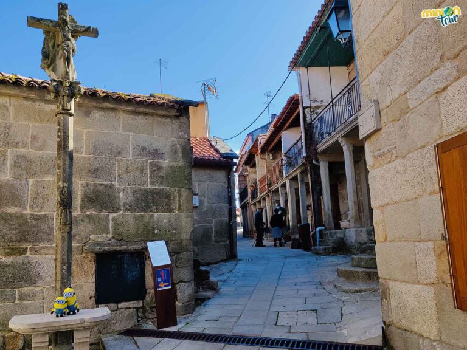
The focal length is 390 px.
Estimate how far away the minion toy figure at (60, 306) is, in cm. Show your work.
Edges: (59, 296), (59, 317)
Actual size ≈ 17.5 cm
Size in the image = 317 - 296 = 21 px
Distance = focal length * actual size / size in the image = 390 * 17.5 / 21 = 325.0 cm
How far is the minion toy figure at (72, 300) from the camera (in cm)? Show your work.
Edges: (67, 287), (74, 314)
Actual size ≈ 23.7 cm
Size in the image = sqrt((74 - 67)^2 + (314 - 287)^2) = 28 px
Distance = focal length * actual size / size in the image = 390 * 23.7 / 28 = 330.1 cm
